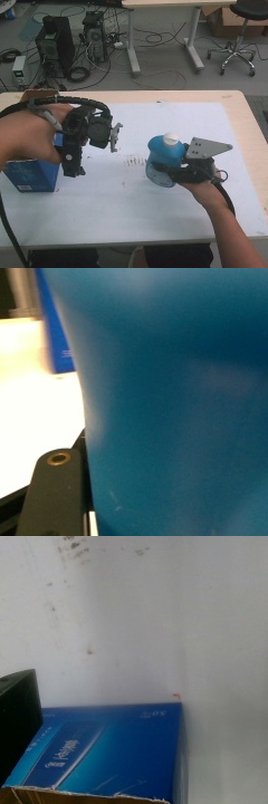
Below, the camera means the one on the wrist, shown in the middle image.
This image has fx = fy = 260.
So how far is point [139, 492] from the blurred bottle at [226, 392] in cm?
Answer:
3.3
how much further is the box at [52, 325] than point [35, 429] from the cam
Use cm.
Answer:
5.5
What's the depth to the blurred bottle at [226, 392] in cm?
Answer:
4.3
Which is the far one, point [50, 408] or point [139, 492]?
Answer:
point [50, 408]
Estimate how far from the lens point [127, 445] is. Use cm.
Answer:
5.7
